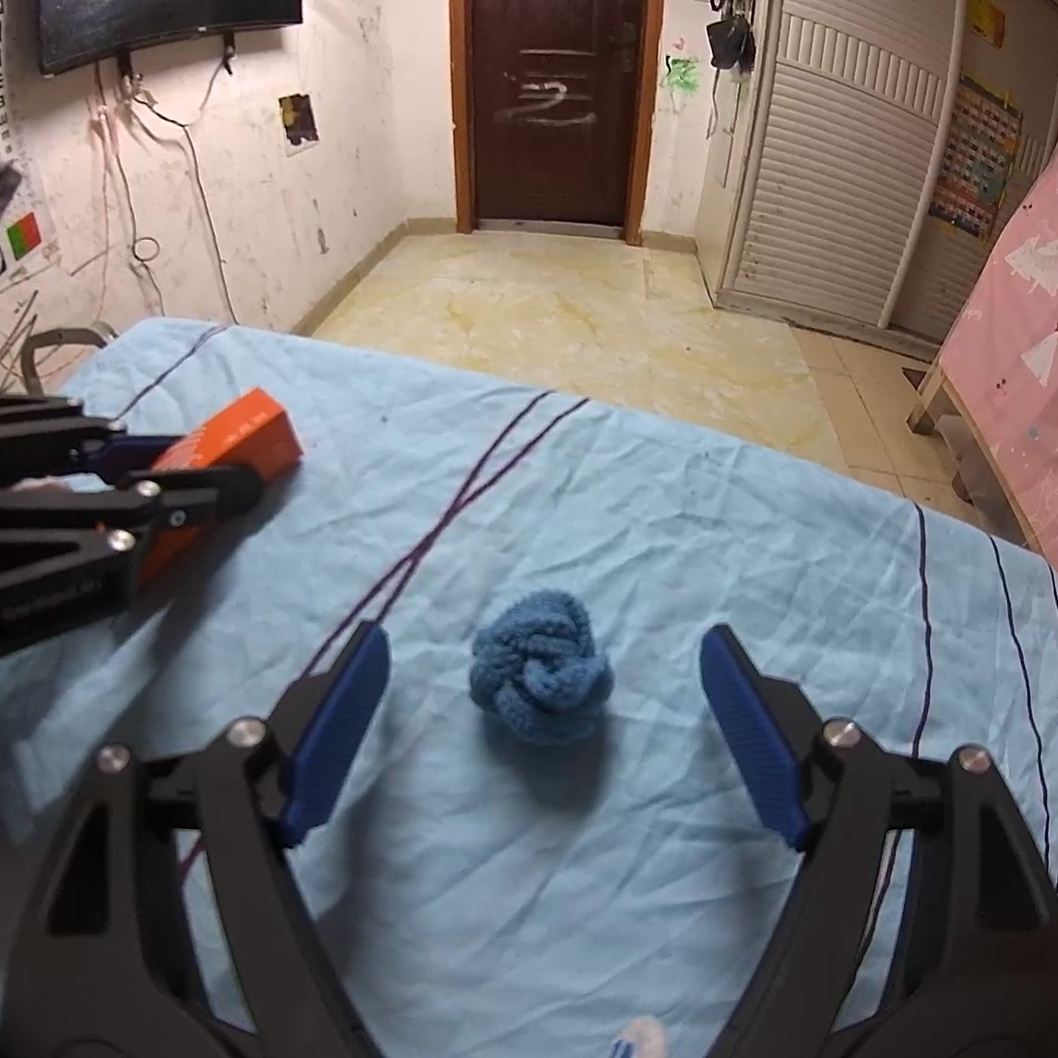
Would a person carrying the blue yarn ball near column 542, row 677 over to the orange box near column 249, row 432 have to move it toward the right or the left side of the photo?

left

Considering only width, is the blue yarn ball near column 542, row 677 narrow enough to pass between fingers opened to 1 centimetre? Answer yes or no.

no

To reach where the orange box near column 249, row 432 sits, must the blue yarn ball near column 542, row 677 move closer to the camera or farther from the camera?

farther

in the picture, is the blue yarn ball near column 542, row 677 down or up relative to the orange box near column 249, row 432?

down

